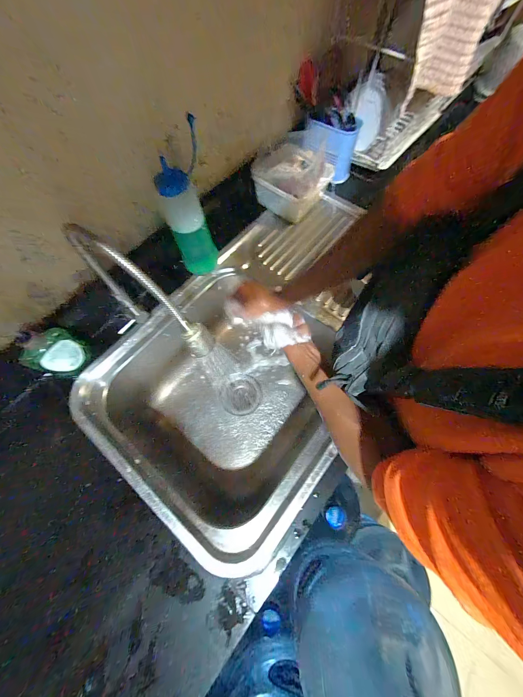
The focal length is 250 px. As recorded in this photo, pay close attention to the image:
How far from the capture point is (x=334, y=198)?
0.72m

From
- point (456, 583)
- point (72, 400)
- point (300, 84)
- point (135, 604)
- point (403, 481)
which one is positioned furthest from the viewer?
point (300, 84)

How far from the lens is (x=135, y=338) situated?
552 mm

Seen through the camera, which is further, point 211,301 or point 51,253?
point 211,301

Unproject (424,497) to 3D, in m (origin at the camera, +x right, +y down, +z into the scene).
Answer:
(0.127, 0.116, 0.193)

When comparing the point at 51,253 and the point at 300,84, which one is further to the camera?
the point at 300,84

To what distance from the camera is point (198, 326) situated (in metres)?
0.42

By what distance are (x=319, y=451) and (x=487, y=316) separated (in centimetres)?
35.1

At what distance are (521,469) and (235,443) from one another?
0.58m

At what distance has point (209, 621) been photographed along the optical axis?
0.37 meters

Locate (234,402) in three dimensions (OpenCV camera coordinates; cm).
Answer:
(-7.5, 15.3, 70.2)

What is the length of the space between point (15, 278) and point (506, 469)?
61.5 centimetres

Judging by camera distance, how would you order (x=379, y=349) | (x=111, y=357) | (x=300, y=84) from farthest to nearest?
(x=300, y=84), (x=111, y=357), (x=379, y=349)

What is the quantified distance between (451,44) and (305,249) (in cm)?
49.4

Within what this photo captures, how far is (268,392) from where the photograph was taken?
27.92 inches

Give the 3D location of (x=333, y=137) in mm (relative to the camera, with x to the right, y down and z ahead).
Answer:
(188, -552, 647)

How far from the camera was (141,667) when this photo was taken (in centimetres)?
35.0

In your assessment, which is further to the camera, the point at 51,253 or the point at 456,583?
the point at 51,253

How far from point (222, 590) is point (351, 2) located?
113.2 centimetres

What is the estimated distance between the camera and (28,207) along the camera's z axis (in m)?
0.36

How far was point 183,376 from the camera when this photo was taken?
27.97 inches

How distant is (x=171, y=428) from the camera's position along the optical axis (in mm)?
643

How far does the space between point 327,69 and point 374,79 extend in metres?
0.12
